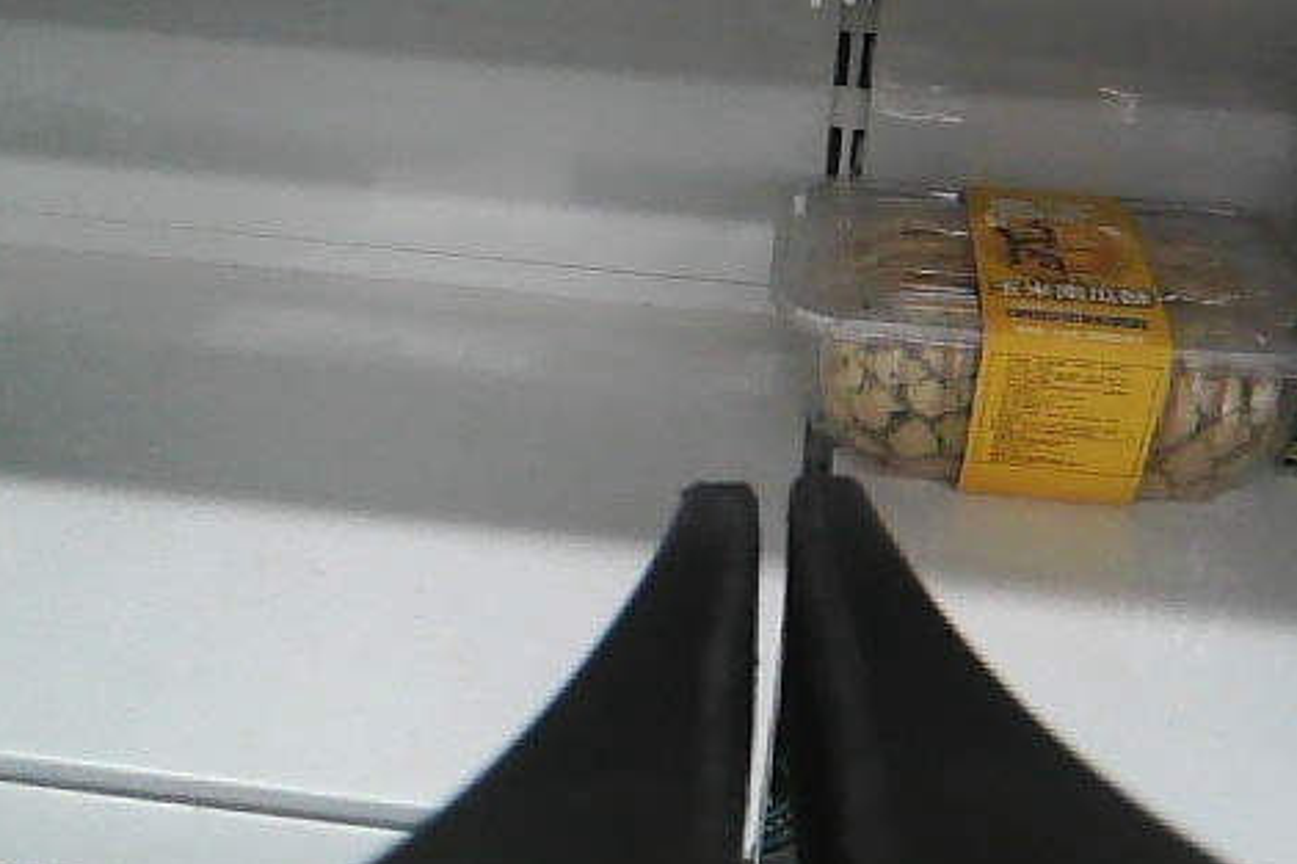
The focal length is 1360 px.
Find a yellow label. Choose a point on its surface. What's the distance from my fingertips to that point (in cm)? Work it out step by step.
Where the fingertips would meet: pixel (765, 583), depth ≈ 12.0 cm
Yellow label: pixel (1077, 338), depth ≈ 52.6 cm
Ahead = object depth − fingertip depth = 52.6 − 12.0 = 40.6 cm
Right of the fingertips ≈ 12.0 cm
Down from the fingertips ≈ 0.7 cm
Total distance = √(ahead² + right² + down²) = √(40.6² + 12.0² + 0.7²) = 42.3 cm
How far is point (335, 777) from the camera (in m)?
0.430
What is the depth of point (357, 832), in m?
0.413
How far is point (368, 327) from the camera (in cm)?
69.3
